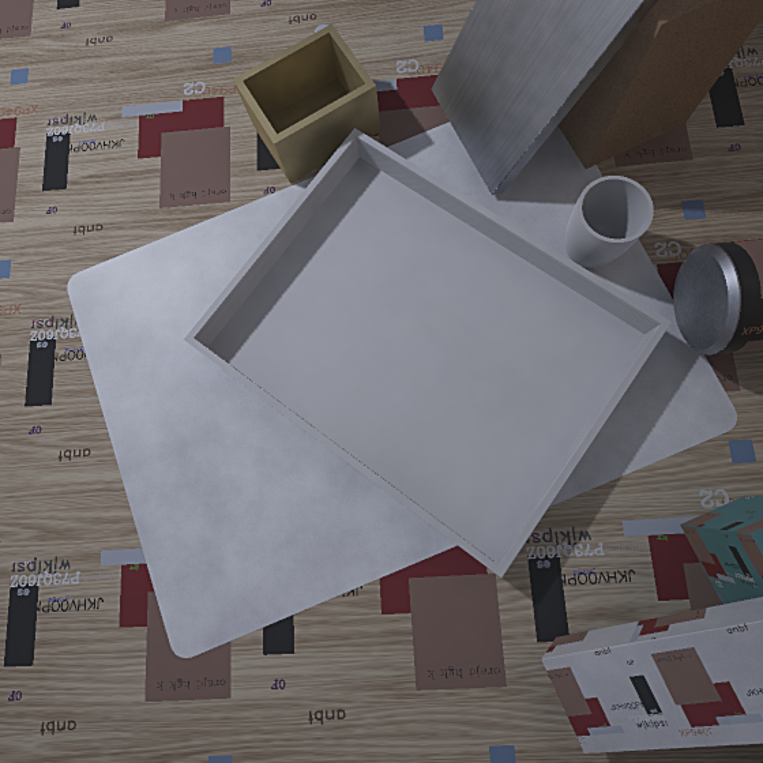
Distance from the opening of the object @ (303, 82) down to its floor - 1.8 inches
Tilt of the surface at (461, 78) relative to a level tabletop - 63°
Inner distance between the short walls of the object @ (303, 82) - 3.0 inches
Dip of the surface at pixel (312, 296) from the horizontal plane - 0°
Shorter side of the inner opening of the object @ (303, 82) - 2.2 inches
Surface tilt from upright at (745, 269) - 80°
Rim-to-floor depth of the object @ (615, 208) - 2.0 inches
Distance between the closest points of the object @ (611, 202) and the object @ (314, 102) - 6.7 inches
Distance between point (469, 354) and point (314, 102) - 9.9 inches
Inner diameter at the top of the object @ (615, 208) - 1.7 inches
